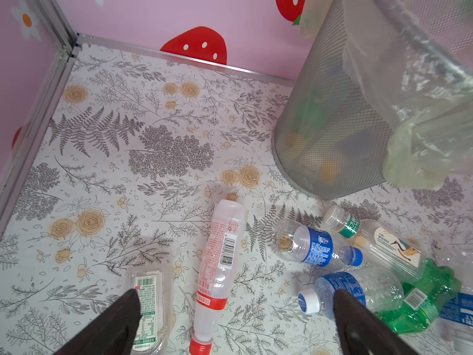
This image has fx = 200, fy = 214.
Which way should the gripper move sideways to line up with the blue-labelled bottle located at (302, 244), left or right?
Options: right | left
right

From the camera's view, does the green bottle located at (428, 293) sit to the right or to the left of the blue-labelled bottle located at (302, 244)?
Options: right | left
right

